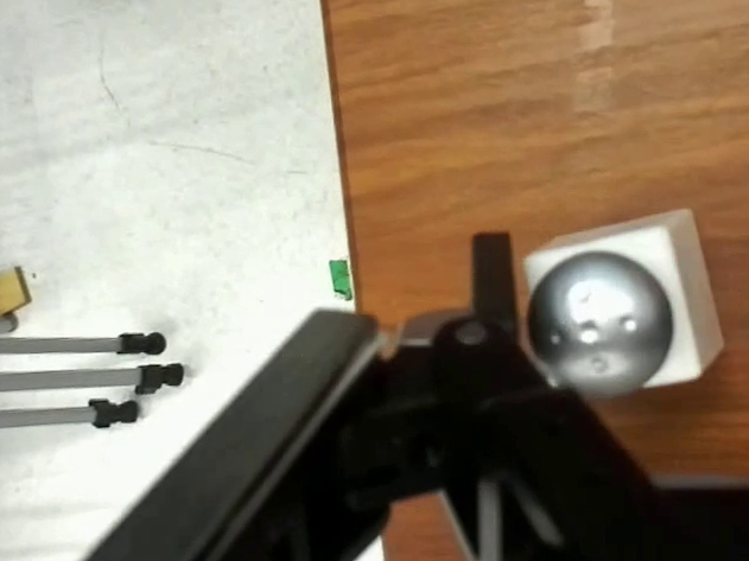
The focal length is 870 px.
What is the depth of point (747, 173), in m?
0.217
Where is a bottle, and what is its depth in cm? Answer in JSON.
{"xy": [617, 313], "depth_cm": 15.8}
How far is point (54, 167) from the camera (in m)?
1.141
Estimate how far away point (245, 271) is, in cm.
106.6
